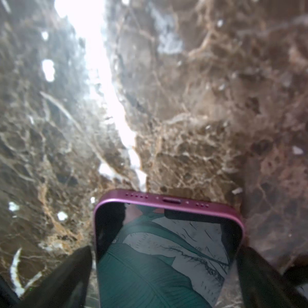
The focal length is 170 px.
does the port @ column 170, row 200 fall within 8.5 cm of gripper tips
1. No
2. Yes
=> 2. Yes
